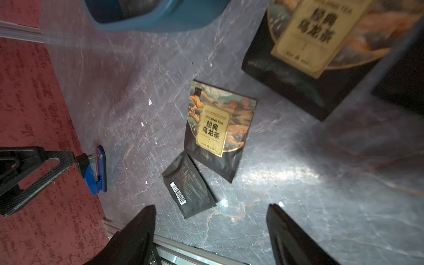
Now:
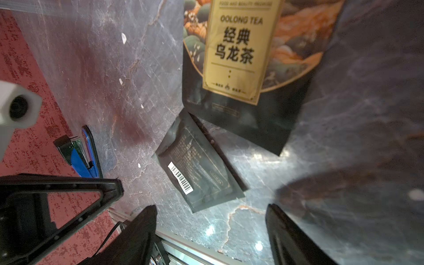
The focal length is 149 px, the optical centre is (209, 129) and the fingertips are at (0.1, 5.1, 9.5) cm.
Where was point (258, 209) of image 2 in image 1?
[224, 214]
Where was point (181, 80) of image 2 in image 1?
[184, 135]
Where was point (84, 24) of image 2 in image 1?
[120, 84]
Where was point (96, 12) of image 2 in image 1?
[132, 82]
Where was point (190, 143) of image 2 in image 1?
[186, 171]
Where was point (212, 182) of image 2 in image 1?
[198, 197]
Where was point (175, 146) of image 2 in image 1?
[176, 172]
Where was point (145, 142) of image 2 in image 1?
[154, 166]
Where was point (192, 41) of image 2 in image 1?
[191, 120]
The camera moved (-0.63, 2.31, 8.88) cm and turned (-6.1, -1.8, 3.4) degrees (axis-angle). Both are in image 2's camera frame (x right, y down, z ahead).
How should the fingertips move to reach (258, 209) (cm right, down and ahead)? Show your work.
In image 1: (224, 214)
Lens distortion: small
Without the rotation = (224, 214) rotated by (6.1, 1.8, -3.4) degrees = (232, 193)
Disparity in x = 232 - 258 = -26 px
Pixels from centre = 232 - 209 = 23 px
Depth = (focal length * move right - pixels from centre * move ahead) / disparity = (149 * (-0.63) - 23 * 8.88) / (-26) = (-93.87 - 204.24) / (-26) = -298.11 / (-26) = 11.5 cm
Right of the camera: about 3.8 cm
Down from the camera: about 5.8 cm
Offset = (right, down, depth) - fingertips = (3.8, 5.8, 11.5) - (0.1, 5.1, 9.5) = (3.7, 0.7, 2.0) cm
Would closing now pinch that exact spot? maybe
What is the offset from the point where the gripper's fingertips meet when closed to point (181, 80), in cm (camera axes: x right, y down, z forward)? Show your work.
In image 1: (184, 135)
Lens distortion: small, but non-square pixels can throw off triangulation
Depth by eye: about 11.8 cm
Right of the camera: about -2.2 cm
Down from the camera: about -3.6 cm
Offset = (right, down, depth) - fingertips = (-2.2, -3.6, 11.8) - (0.1, 5.1, 9.5) = (-2.3, -8.7, 2.3) cm
Would closing now pinch that exact spot? no
